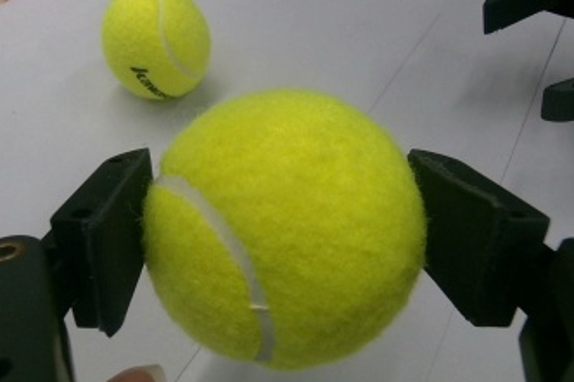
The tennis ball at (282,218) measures 67 mm across.
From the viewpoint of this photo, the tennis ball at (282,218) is 76 mm away.
